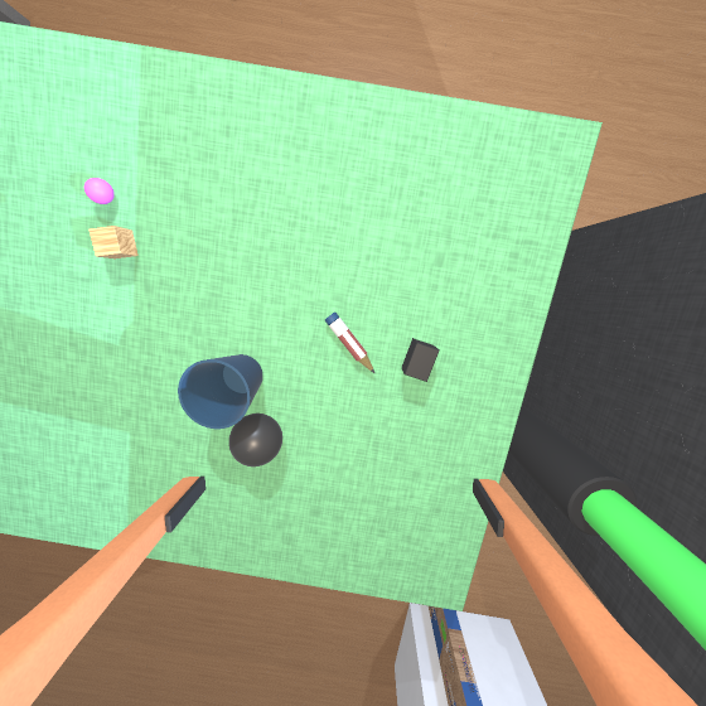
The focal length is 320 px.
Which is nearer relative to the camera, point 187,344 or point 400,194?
point 400,194

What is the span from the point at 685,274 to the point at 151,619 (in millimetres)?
2488

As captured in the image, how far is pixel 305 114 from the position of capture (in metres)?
0.37

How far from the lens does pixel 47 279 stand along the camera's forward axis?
417 millimetres

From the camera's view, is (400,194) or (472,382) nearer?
(400,194)

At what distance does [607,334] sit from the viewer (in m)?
0.66

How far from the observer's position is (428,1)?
1114mm

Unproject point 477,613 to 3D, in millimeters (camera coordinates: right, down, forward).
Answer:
(620, 1299, 1605)

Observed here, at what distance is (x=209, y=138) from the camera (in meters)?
0.38

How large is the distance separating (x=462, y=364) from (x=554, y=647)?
209.9 cm

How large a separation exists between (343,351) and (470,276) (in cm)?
18.5

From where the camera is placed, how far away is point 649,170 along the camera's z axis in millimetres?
1192

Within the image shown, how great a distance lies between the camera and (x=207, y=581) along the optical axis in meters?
1.62

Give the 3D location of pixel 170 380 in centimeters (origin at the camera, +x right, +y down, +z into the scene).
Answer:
(-24.8, 3.7, 43.8)

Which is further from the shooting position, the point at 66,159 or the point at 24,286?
the point at 24,286

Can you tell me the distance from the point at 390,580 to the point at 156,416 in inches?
16.56

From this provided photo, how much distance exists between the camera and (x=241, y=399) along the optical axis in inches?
16.43
